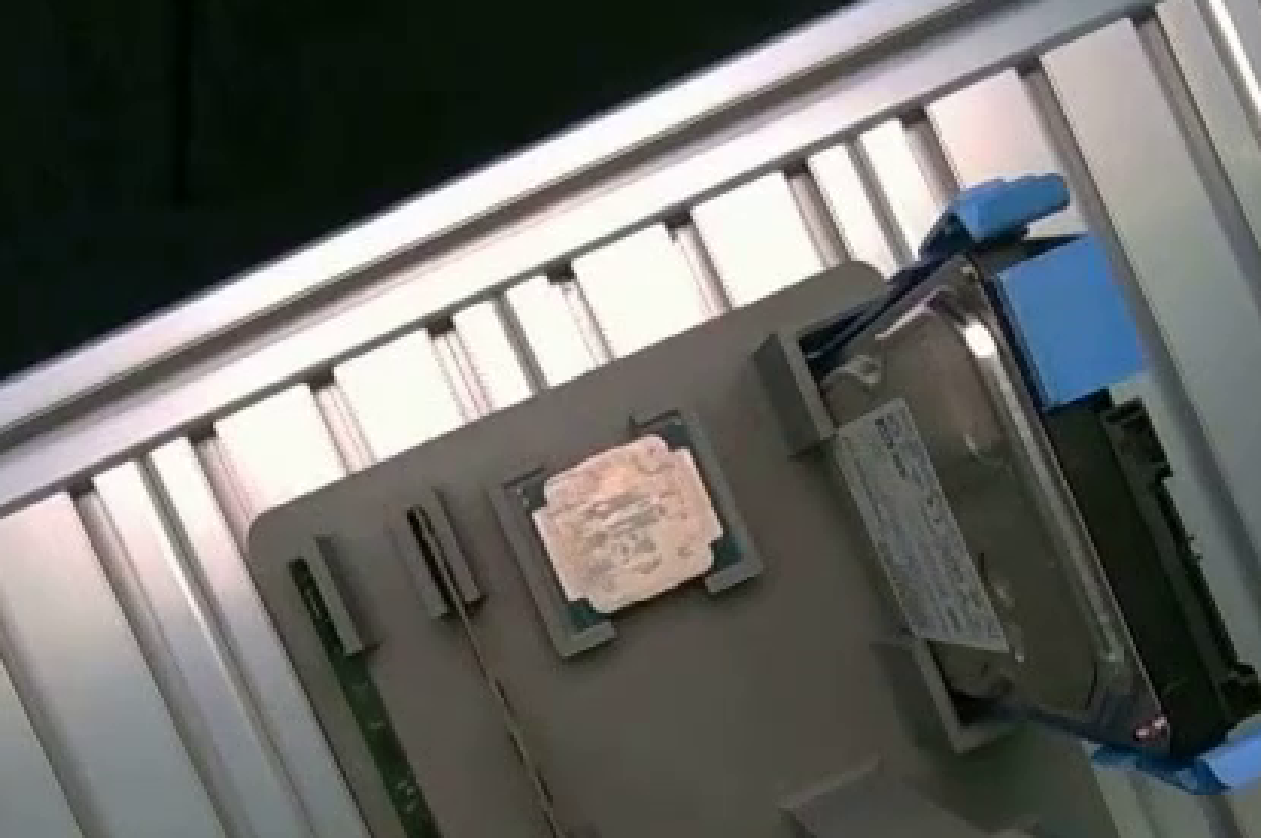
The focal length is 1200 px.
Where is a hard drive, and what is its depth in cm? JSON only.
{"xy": [1022, 529], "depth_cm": 23.1}
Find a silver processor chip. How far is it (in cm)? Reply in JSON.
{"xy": [624, 523], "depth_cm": 34.5}
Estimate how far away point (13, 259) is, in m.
1.136
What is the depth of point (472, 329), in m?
0.364
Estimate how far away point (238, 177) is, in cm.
113.2
